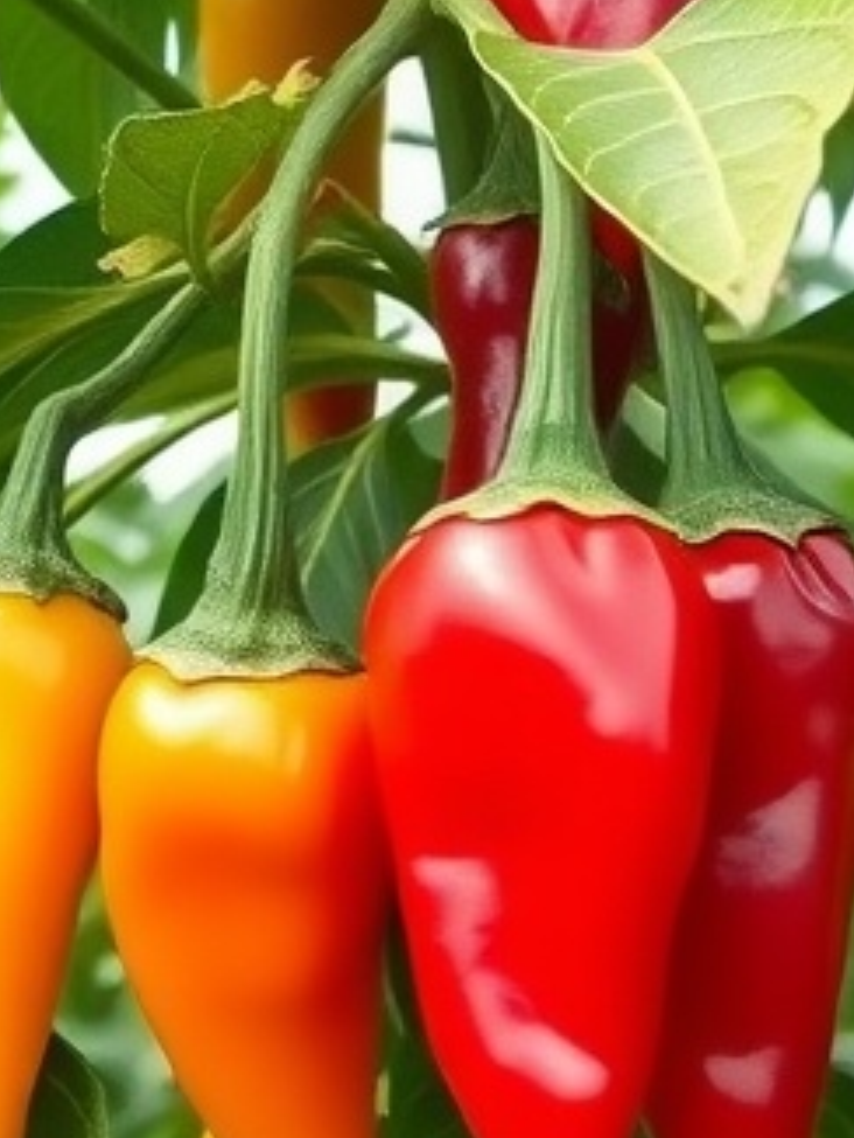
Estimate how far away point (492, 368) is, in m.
0.42
